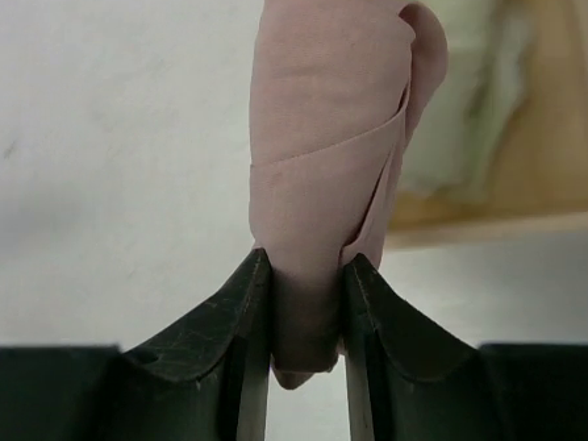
depth margin the spot at column 87, row 277 over the spot at column 503, row 207 ... 12 centimetres
viewer distance to the spot at column 447, row 96 ... 21 centimetres
range to the spot at column 3, row 17 ... 37 centimetres
